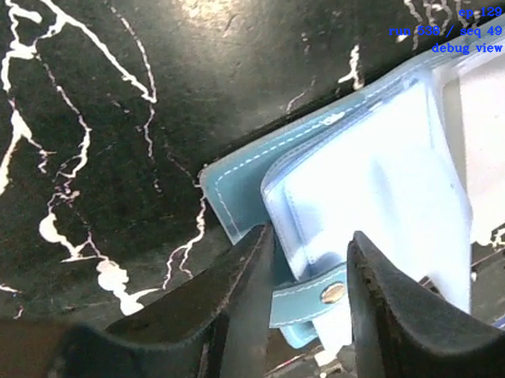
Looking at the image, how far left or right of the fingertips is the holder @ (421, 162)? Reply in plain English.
The side-to-side move that centers the gripper on the holder @ (421, 162) is 4.1 centimeters right.
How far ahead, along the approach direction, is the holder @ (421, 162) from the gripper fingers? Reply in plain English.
Along the tool axis, the holder @ (421, 162) sits beyond the tool tip by 3.7 centimeters.
